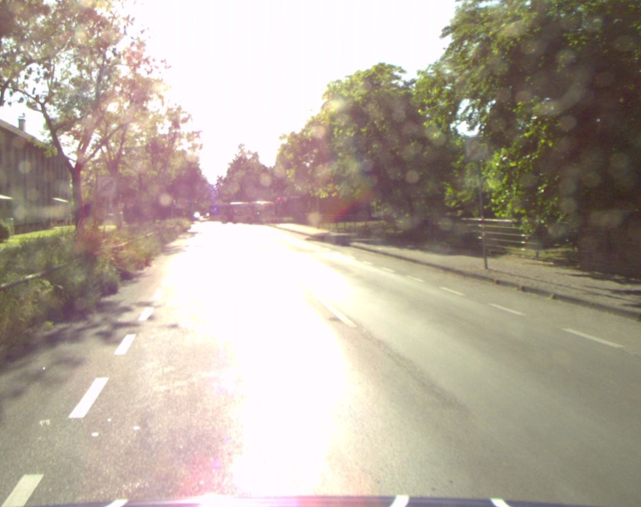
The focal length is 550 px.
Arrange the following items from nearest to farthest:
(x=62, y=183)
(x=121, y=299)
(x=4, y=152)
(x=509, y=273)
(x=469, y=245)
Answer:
(x=121, y=299), (x=509, y=273), (x=469, y=245), (x=4, y=152), (x=62, y=183)

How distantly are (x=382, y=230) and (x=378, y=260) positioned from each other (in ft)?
47.9

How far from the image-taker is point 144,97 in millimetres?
20534

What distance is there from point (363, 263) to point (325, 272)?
10.7 feet

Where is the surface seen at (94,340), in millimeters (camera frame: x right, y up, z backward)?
(-3150, -1205, -7141)

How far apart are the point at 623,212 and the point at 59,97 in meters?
20.5

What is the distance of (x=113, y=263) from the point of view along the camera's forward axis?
44.7ft

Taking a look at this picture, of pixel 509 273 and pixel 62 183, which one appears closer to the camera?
pixel 509 273

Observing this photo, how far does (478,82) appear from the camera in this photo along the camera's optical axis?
13068 mm

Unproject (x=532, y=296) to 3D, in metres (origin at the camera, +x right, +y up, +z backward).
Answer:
(3.87, -0.78, -11.55)

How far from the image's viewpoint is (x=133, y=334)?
7528 mm

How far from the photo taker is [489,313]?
9.98m

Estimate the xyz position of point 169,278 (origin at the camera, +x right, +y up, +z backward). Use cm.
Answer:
(-399, -64, -1367)

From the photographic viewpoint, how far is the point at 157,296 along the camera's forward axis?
10.8m

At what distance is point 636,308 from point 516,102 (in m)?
5.69

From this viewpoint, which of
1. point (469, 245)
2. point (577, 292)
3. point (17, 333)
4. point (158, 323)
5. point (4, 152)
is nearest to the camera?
point (17, 333)

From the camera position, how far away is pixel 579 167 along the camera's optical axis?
12113 mm

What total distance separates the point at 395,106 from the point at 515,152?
20699 millimetres

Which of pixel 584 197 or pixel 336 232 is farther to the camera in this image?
pixel 336 232

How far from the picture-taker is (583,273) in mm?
14285

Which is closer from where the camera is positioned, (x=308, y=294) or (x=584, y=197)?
(x=308, y=294)

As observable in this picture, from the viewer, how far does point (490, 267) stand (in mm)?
16110

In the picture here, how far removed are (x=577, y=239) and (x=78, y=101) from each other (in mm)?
19189
